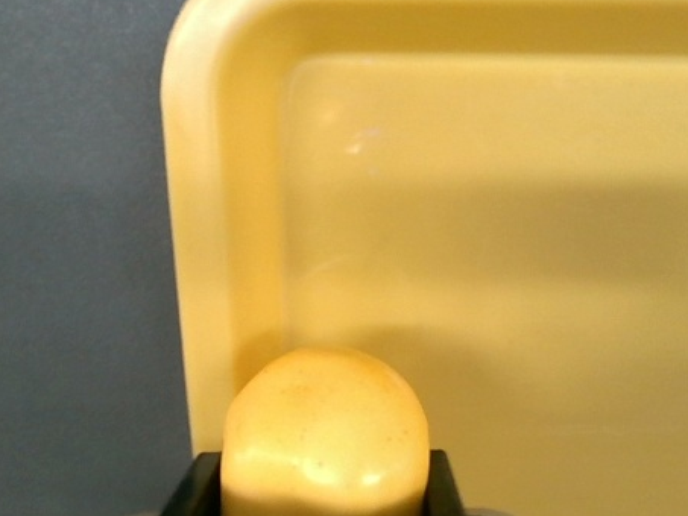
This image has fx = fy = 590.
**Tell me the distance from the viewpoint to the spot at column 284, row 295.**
~18.0 centimeters

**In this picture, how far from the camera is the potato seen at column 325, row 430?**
~13.1 centimeters

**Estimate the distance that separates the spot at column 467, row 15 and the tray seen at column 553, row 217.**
~6.4 centimeters

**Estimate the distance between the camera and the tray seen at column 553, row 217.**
~17.3 centimeters

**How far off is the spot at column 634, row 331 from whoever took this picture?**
~18.0 centimeters

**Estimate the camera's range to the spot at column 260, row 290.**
~17.0 centimeters

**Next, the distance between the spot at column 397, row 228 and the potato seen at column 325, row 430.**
~6.9 centimeters

